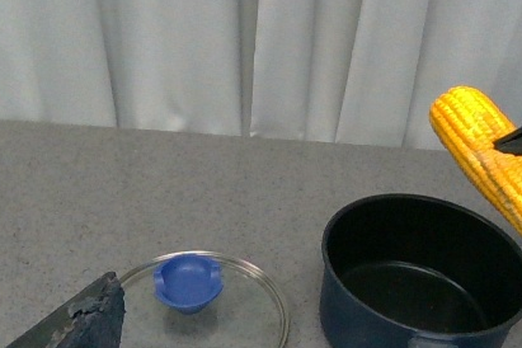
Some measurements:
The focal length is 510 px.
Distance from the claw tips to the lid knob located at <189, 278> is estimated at 33.5 centimetres.
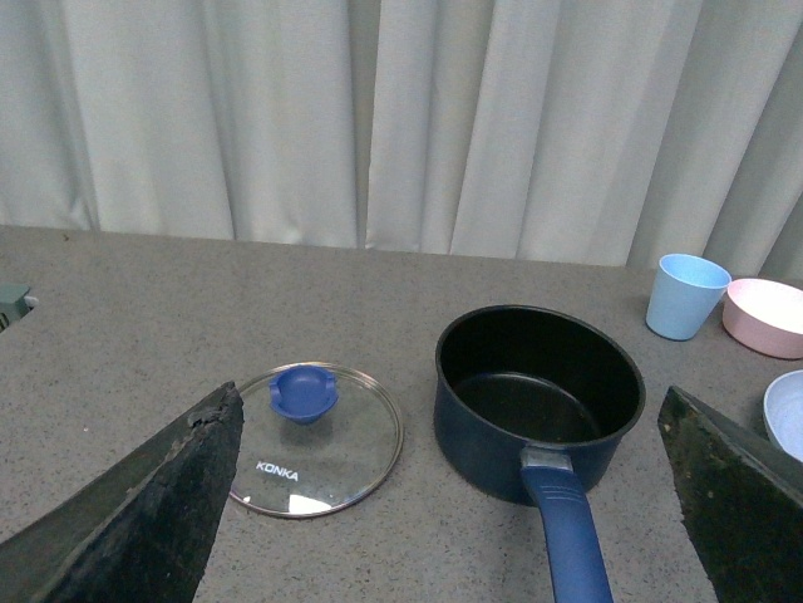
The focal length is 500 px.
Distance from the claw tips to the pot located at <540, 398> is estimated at 41.3 centimetres.
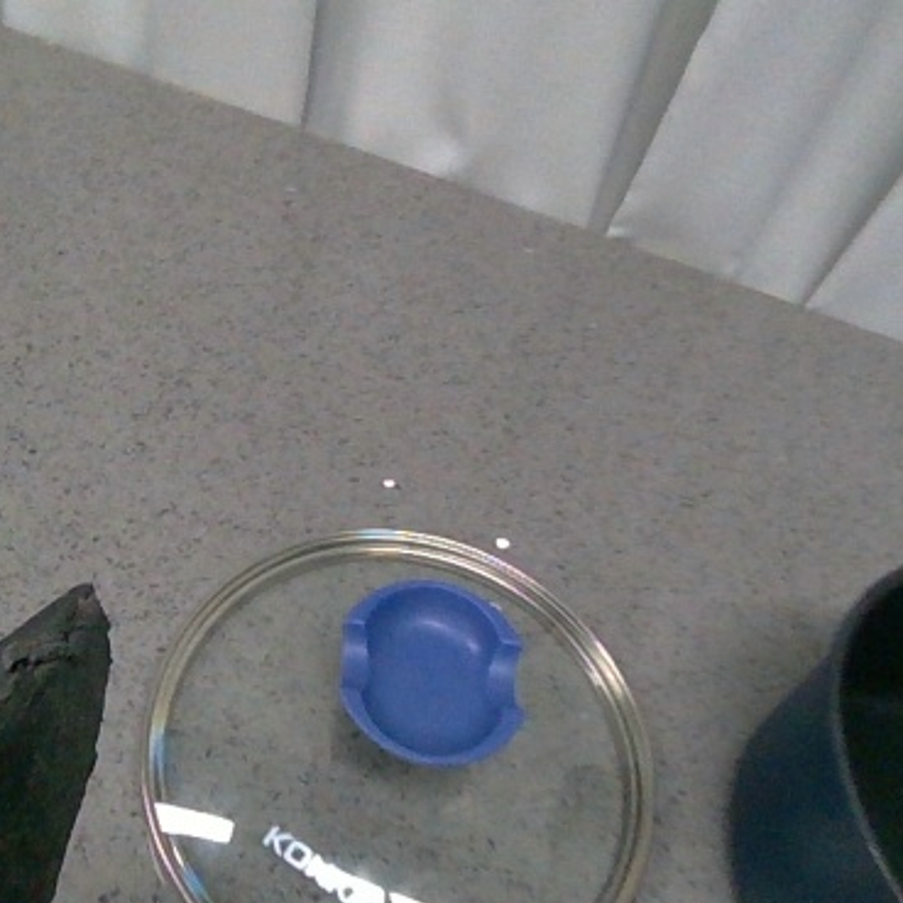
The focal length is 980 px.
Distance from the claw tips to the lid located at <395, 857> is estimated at 22.6 centimetres.
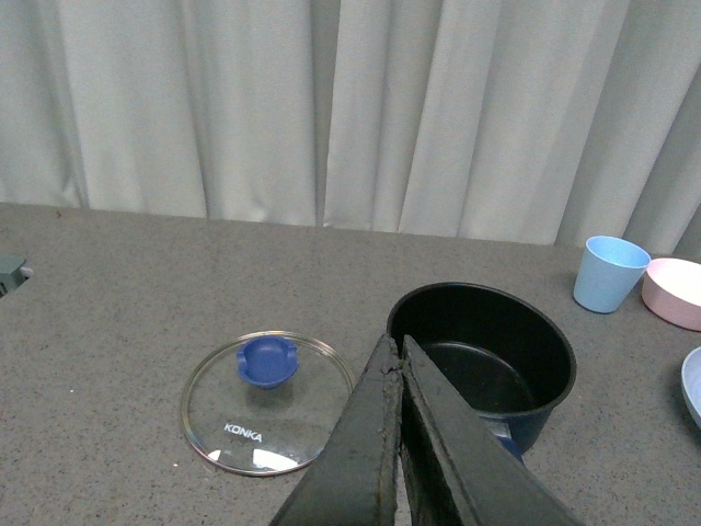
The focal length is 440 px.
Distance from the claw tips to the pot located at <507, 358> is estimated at 41.5 centimetres.
